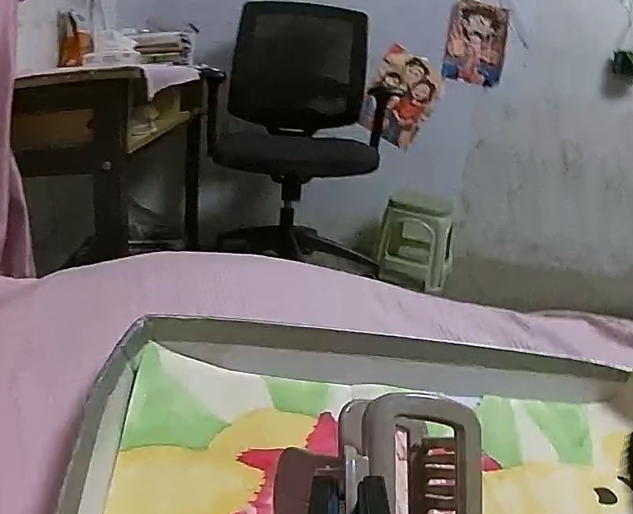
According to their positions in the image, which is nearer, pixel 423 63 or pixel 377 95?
pixel 377 95

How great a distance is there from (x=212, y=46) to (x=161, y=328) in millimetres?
1788

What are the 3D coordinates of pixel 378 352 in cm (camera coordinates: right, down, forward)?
(3.7, 5.7, 29.5)

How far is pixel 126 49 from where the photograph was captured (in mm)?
1317

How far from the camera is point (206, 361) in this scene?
273mm

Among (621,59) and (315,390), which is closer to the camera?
(315,390)

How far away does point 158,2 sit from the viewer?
1.714m

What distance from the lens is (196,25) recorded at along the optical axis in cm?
176.7

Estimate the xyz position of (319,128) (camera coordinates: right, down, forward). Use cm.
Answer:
(0.7, -46.4, 178.1)

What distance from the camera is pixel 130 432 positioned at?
21.5 cm

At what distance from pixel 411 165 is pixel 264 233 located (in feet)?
2.208

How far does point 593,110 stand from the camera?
1995 mm

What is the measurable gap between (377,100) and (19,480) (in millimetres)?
1566

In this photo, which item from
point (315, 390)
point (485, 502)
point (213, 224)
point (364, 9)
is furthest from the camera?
point (213, 224)

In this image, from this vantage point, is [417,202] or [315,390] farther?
[417,202]

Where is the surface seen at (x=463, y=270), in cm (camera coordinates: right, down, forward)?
(65.6, 4.9, 221.6)

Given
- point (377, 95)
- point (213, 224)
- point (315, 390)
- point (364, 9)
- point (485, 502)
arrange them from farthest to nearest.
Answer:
point (213, 224) → point (364, 9) → point (377, 95) → point (315, 390) → point (485, 502)

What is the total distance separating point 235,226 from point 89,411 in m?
1.876

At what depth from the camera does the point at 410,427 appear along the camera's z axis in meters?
0.129

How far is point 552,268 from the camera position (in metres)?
2.246

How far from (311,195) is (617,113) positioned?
4.808 feet

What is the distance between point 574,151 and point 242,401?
2.233m

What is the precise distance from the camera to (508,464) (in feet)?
0.800
